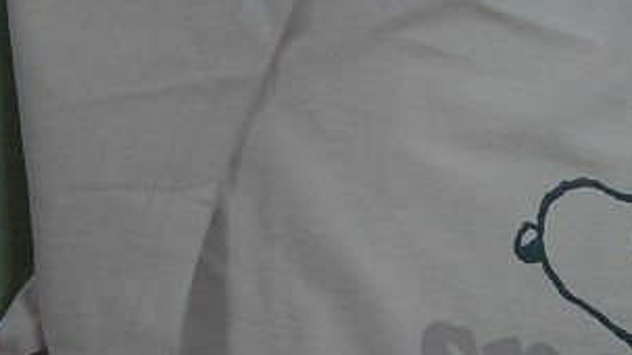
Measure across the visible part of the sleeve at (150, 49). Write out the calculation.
True span ≈ 9.2 cm
Edge pixels: (16, 60), (278, 40)
Span in the image = √((278 − 16)² + (60 − 40)²) = 263 px
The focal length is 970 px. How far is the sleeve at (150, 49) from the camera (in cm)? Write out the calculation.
Distance from the camera = focal length × true span ÷ span in the image = 970 × 9.2 ÷ 263 = 33.9 cm
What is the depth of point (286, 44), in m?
0.352
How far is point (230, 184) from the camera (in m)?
0.327
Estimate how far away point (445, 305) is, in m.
0.348
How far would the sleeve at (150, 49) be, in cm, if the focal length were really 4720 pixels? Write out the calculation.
Distance from the camera = focal length × true span ÷ span in the image = 4720 × 9.2 ÷ 263 = 165.1 cm
